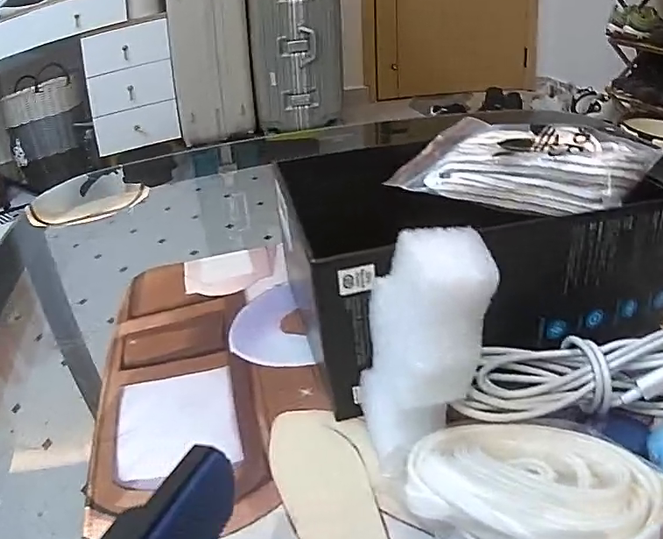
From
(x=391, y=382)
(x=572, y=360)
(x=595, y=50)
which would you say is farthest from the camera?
(x=595, y=50)

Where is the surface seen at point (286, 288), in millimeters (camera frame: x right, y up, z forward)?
(-26, -11, 310)

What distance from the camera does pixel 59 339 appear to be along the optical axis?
301 mm

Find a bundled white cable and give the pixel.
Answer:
(604, 374)

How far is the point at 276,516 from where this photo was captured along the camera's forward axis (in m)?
0.178

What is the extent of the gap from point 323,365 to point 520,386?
0.254 ft

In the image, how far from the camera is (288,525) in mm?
174

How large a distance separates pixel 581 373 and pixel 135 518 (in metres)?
0.160

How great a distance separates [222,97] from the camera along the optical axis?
1.956 meters

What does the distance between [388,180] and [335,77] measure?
1.856 metres

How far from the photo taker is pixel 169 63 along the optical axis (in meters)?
1.865

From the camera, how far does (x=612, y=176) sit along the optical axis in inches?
7.95

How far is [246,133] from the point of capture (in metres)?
2.045

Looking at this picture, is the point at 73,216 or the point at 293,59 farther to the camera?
the point at 293,59

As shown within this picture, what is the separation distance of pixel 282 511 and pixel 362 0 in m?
2.523

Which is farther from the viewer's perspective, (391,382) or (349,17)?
(349,17)

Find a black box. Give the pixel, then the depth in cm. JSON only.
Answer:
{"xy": [581, 273], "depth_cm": 20.8}

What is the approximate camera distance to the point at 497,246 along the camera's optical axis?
192 mm

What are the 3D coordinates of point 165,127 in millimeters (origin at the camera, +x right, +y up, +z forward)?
(-665, 541, 1981)

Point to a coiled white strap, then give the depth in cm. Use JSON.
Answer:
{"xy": [534, 491], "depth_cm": 12.5}
